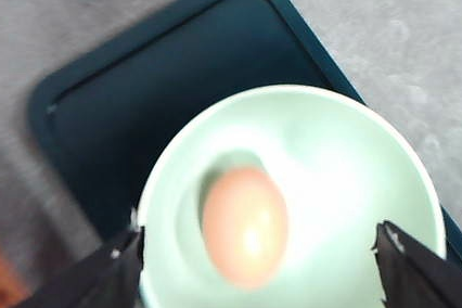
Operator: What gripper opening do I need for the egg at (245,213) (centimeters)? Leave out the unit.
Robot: 4.6
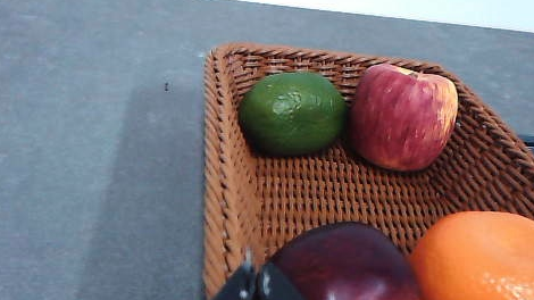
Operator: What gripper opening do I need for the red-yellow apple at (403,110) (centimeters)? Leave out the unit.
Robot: 6.8
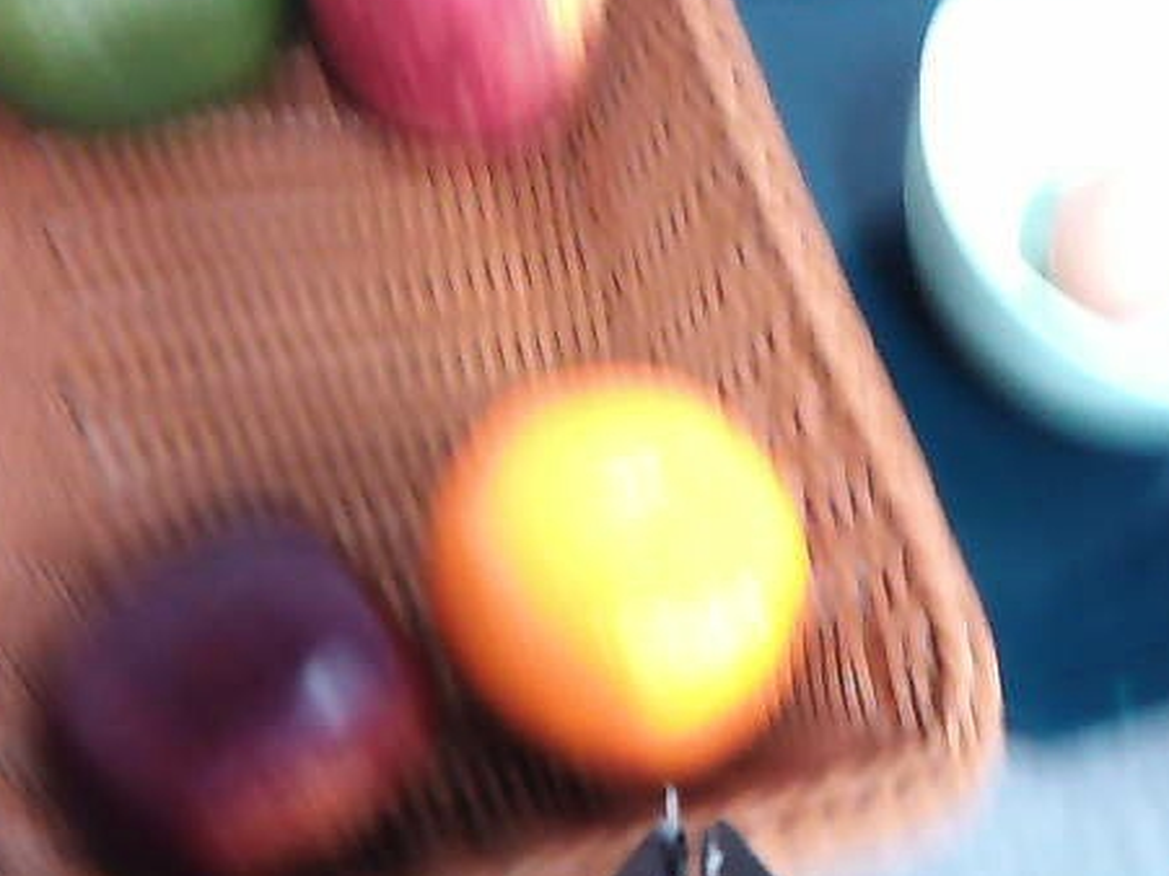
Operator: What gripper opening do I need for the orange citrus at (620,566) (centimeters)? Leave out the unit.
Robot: 7.7
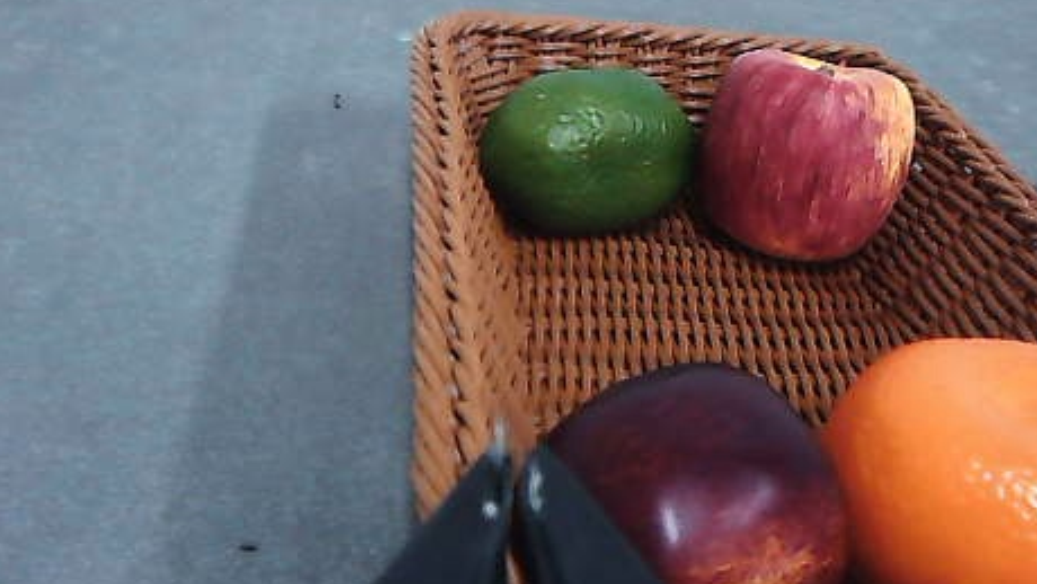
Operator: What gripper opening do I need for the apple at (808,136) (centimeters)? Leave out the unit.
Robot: 6.7
